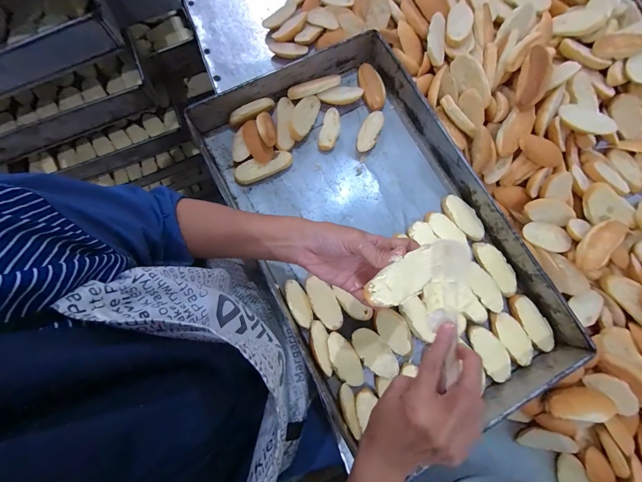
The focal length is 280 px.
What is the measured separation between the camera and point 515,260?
437 millimetres

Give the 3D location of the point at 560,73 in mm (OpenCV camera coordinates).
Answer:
(372, -260, 428)

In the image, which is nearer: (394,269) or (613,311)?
(394,269)

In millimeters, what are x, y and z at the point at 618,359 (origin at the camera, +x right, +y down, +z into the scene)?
(419, 167, 389)

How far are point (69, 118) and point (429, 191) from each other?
0.640 metres

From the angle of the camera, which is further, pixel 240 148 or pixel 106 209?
pixel 240 148

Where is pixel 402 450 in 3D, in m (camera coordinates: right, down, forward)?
(0.075, 0.192, 0.253)

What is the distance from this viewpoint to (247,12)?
0.557m

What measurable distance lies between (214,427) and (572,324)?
483 millimetres

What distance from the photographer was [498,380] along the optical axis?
41.6 cm

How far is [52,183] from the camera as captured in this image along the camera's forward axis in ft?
0.719

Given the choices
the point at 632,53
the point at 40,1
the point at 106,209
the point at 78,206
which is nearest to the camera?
the point at 78,206

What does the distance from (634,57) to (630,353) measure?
47.4 cm

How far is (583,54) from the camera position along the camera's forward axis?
18.35 inches

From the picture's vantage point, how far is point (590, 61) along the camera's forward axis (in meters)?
0.466

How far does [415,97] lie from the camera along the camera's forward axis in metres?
0.471

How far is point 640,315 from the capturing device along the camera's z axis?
0.408m

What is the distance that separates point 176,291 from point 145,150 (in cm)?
53.3

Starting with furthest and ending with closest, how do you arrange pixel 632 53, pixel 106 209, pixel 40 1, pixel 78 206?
1. pixel 632 53
2. pixel 40 1
3. pixel 106 209
4. pixel 78 206

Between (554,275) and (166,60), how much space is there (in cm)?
83.4

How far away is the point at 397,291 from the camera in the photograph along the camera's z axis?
0.924 feet

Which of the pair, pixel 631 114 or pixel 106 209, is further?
pixel 631 114

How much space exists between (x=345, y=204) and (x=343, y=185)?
0.034 m
